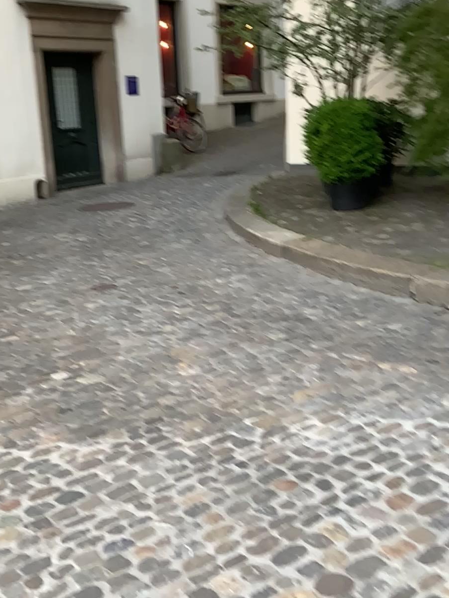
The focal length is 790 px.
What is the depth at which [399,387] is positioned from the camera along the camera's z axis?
147 inches

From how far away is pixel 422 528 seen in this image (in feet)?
8.45

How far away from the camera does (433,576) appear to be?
7.65ft

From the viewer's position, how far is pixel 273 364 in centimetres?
412

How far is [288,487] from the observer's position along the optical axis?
9.47 ft

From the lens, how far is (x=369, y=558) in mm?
2438

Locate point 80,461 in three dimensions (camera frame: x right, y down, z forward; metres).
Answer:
(-0.58, 0.66, 3.18)

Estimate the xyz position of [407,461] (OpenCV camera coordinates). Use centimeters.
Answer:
(69, 61, 301)

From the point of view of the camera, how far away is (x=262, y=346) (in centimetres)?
442

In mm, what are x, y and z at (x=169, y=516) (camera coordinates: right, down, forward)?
(-192, 760, 2742)

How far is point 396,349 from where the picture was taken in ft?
13.9

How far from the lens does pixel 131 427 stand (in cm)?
346
